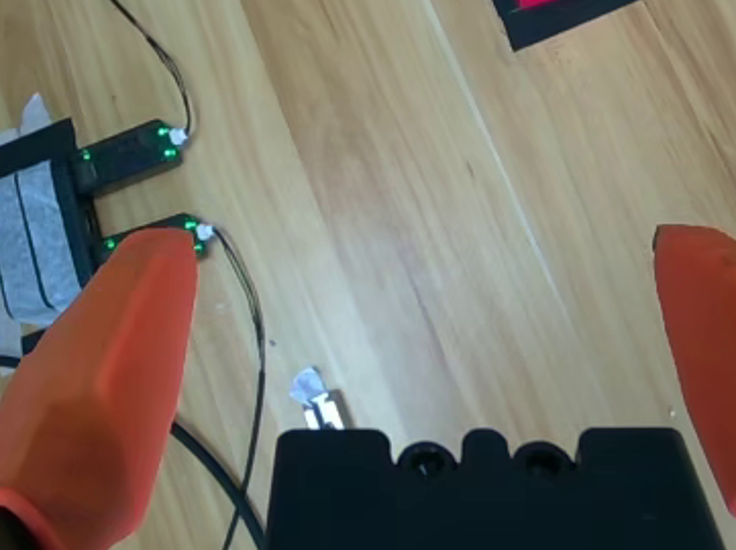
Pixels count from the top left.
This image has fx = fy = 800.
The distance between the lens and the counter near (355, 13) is 0.406 m.
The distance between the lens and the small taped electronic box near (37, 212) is 0.408 m.
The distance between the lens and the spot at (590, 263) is 0.375 m.
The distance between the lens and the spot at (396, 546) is 0.073 m.
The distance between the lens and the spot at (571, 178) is 0.380 m.
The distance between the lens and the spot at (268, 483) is 0.393 m.
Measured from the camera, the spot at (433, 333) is 0.386 m away.
